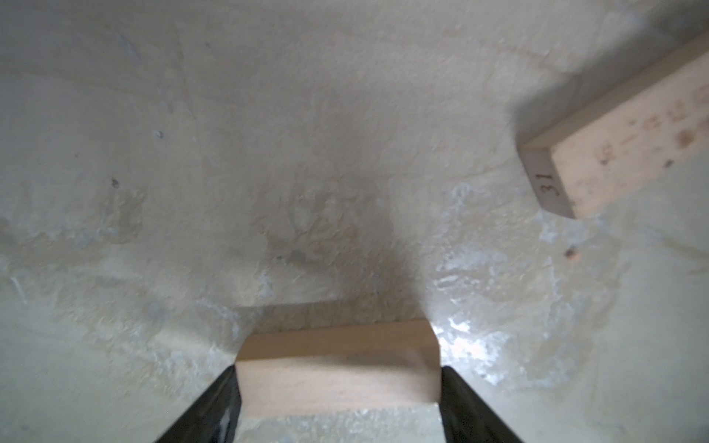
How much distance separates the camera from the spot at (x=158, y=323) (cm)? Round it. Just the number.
10
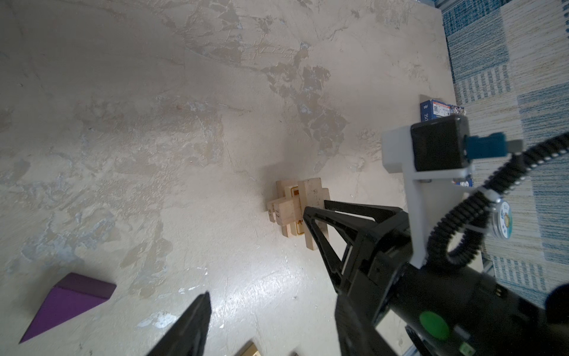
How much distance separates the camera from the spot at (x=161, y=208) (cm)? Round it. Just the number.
22
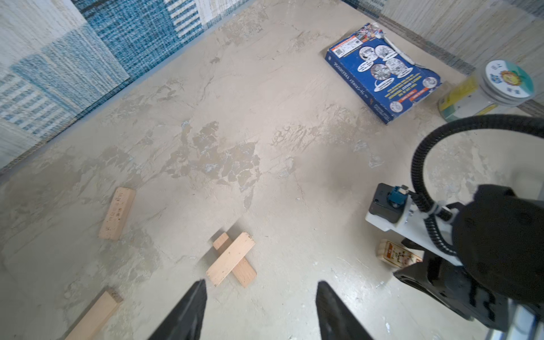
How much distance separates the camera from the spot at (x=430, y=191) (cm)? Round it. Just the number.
34
